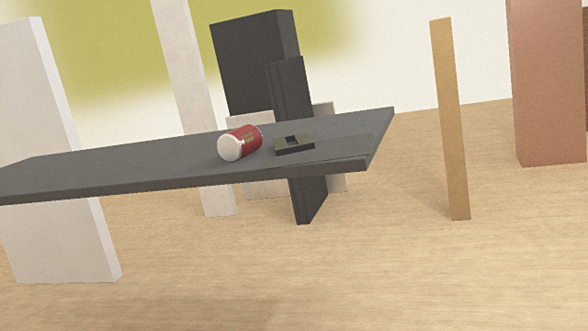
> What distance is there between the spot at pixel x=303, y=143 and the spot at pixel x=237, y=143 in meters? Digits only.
0.161
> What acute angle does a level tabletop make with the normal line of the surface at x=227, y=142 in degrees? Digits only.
0
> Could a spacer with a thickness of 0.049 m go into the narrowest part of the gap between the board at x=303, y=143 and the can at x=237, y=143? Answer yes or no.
No
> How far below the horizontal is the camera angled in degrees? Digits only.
14
